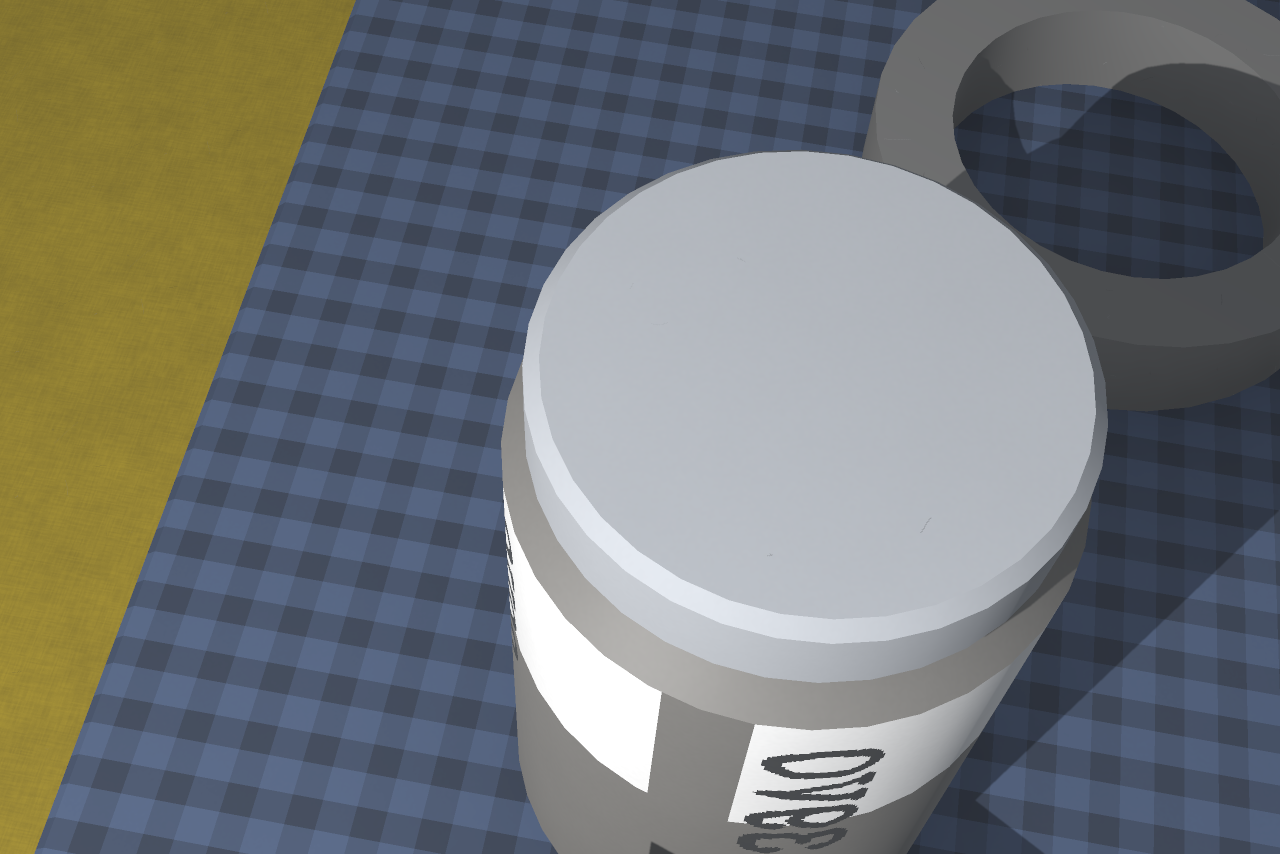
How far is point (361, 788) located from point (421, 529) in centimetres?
5.3

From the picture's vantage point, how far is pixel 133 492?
4.463ft

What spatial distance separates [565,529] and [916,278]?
5.4 cm

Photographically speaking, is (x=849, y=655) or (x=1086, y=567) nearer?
(x=849, y=655)

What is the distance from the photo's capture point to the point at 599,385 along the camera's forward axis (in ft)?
0.628

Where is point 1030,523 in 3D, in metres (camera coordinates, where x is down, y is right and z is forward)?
(0.011, 0.044, 0.184)

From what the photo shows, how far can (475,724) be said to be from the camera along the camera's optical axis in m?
0.301

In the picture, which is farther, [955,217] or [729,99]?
[729,99]

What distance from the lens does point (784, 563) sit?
0.180 meters

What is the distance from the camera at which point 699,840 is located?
232mm

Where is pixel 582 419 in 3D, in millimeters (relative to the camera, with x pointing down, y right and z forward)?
(-1, -7, 189)

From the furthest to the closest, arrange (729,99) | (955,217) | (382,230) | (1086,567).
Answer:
(729,99)
(382,230)
(1086,567)
(955,217)

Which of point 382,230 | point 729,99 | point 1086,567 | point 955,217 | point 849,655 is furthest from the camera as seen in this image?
point 729,99

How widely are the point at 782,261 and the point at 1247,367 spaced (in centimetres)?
17.3

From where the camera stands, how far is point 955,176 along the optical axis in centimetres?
34.4

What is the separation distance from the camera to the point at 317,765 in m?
0.296

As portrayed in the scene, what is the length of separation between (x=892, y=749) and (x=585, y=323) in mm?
65

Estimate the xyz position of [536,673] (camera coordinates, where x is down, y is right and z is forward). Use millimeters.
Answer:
(34, -14, 227)

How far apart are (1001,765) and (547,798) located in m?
0.089

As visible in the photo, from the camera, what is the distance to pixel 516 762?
0.977 ft

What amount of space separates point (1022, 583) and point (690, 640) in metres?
0.038

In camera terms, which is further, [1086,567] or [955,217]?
[1086,567]

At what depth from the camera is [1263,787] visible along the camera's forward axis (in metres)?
0.302
